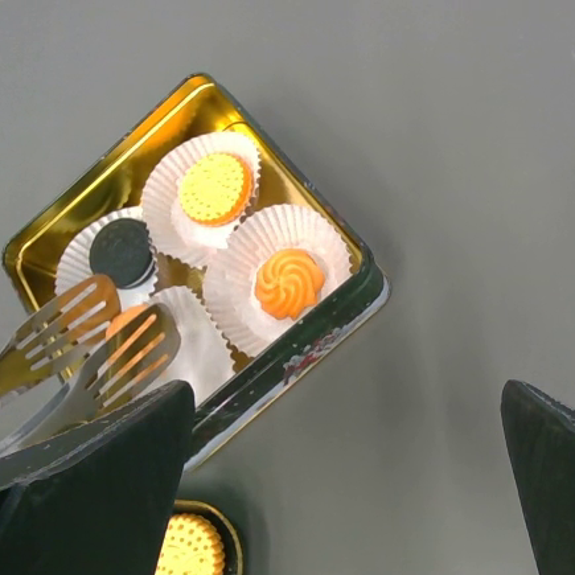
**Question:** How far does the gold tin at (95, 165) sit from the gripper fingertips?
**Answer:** Around 0.251 m, I'd say.

